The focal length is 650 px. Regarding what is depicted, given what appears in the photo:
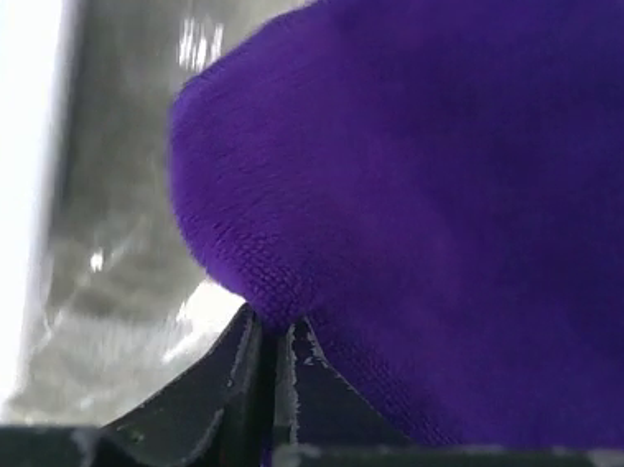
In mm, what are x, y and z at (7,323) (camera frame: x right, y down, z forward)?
(-73, 21, 151)

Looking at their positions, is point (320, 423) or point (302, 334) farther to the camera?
point (302, 334)

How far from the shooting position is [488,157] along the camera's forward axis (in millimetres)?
210

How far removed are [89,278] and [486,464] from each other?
0.25 meters

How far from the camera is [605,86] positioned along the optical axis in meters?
0.22

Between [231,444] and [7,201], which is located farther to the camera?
[7,201]

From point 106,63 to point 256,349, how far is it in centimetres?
16.8

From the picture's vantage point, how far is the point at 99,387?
0.880ft

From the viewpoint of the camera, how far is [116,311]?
0.26 metres

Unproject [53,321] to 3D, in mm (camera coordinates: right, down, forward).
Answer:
(-107, 37, 264)

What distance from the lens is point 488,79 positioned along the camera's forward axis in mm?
211

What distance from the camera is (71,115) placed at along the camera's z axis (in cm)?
24.7

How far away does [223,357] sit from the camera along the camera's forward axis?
4.25 inches

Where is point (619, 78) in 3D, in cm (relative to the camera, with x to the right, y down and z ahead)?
(10.3, -5.2, 21.7)

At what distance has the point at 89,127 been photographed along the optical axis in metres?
0.25

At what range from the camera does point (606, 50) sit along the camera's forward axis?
0.711ft

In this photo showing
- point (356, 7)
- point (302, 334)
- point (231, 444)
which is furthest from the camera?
point (356, 7)

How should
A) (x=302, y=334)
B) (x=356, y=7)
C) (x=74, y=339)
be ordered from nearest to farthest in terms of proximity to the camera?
(x=302, y=334) < (x=356, y=7) < (x=74, y=339)

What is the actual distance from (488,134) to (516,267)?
44 mm

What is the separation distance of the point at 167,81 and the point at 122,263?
0.243 ft

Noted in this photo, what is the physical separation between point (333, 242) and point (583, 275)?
0.11 meters

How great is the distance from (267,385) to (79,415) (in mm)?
206

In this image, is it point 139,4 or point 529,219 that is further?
point 139,4
